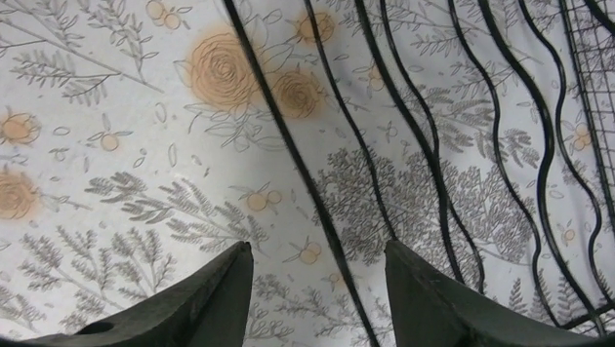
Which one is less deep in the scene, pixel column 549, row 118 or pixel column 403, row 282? pixel column 403, row 282
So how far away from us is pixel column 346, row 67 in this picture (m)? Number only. 0.250
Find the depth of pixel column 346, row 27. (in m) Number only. 0.247
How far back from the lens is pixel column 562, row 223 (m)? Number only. 0.282
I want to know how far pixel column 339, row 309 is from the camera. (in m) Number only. 0.273
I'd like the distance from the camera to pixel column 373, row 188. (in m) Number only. 0.262
